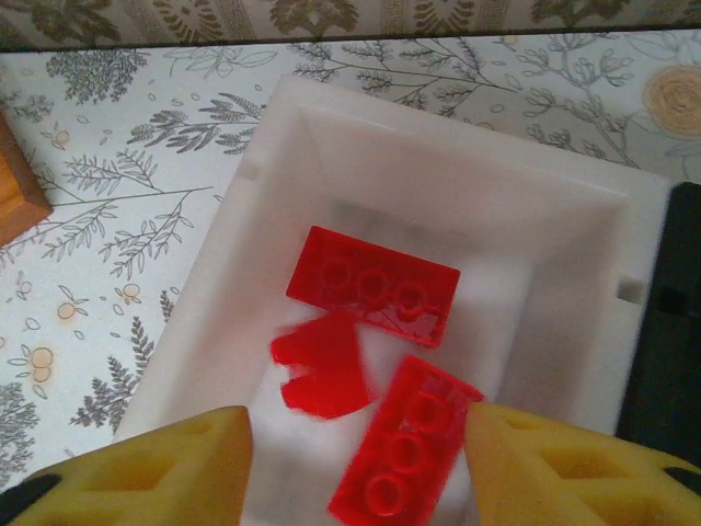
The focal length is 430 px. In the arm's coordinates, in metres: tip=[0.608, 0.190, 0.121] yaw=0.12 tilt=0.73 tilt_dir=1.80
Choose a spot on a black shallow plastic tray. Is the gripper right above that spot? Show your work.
Black shallow plastic tray: at (661, 411)
Going straight down, the gripper lands at: (375, 410)
Error right in the picture ≈ 0.074 m
Error up in the picture ≈ 0.001 m
Picture right, in the arm's axes = (cos(yaw), sin(yaw)) = (cos(0.12), sin(0.12)) = (0.993, 0.120)
Picture up, in the arm's axes = (-sin(yaw), cos(yaw)) = (-0.120, 0.993)
Move = error right × picture right + error up × picture up = 0.074 × (0.993, 0.120) + 0.001 × (-0.120, 0.993) = (0.073, 0.010) m
Goal = tip + move = (0.608, 0.190) + (0.073, 0.010) = (0.681, 0.200) m
Length of the move = √(0.073² + 0.010²) = 0.074 m
Lined up (within 0.02 m)? 0.074 ≥ 0.02, so no
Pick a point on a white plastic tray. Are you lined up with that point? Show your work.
White plastic tray: at (549, 230)
Going straight down, the gripper lands at: (375, 410)
Error right in the picture ≈ 0.063 m
Error up in the picture ≈ 0.059 m
Picture right, in the arm's axes = (cos(yaw), sin(yaw)) = (cos(0.12), sin(0.12)) = (0.993, 0.120)
Picture up, in the arm's axes = (-sin(yaw), cos(yaw)) = (-0.120, 0.993)
Move = error right × picture right + error up × picture up = 0.063 × (0.993, 0.120) + 0.059 × (-0.120, 0.993) = (0.055, 0.066) m
Goal = tip + move = (0.608, 0.190) + (0.055, 0.066) = (0.663, 0.256) m
Length of the move = √(0.055² + 0.066²) = 0.086 m
Lined up (within 0.02 m)? 0.086 ≥ 0.02, so no
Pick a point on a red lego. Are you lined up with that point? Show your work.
Red lego: at (400, 293)
Going straight down, the gripper lands at: (375, 410)
Error right in the picture ≈ 0.011 m
Error up in the picture ≈ 0.044 m
Picture right, in the arm's axes = (cos(yaw), sin(yaw)) = (cos(0.12), sin(0.12)) = (0.993, 0.120)
Picture up, in the arm's axes = (-sin(yaw), cos(yaw)) = (-0.120, 0.993)
Move = error right × picture right + error up × picture up = 0.011 × (0.993, 0.120) + 0.044 × (-0.120, 0.993) = (0.006, 0.045) m
Goal = tip + move = (0.608, 0.190) + (0.006, 0.045) = (0.614, 0.235) m
Length of the move = √(0.006² + 0.045²) = 0.045 m
Lined up (within 0.02 m)? 0.045 ≥ 0.02, so no
